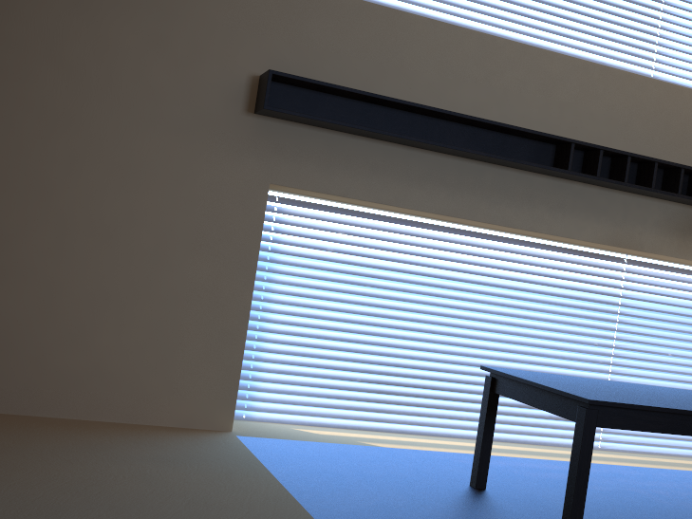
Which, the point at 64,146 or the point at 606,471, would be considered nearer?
the point at 64,146

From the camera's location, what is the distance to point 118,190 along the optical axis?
4412 mm

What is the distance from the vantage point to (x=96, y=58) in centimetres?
435

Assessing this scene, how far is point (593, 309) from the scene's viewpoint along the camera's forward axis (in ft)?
19.3

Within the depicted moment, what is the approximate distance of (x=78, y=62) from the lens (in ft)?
14.2

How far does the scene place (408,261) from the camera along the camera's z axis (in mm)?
5387

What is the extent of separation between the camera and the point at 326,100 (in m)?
4.76

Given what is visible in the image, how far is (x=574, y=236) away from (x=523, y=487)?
175cm

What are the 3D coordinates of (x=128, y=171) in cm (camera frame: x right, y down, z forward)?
(-115, -47, 443)

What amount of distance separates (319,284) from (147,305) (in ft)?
3.77

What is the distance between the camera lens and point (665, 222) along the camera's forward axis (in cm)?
564

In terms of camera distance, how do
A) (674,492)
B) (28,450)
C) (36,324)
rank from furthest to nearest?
(674,492), (36,324), (28,450)

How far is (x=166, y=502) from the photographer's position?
320 cm

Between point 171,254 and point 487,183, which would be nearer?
point 171,254

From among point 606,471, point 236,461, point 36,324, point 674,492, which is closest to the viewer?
point 236,461

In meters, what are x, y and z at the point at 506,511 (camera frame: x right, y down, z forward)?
(0.73, 1.15, 3.84)

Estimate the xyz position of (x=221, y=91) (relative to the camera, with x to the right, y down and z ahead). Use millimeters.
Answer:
(-680, -918, 4583)

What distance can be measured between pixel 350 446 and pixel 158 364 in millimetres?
1173

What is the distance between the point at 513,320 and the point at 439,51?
1.87m

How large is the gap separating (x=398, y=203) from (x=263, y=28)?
1259 mm

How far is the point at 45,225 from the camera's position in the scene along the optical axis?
4.29 meters

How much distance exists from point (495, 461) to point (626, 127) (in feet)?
7.61

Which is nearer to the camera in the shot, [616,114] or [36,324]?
[36,324]
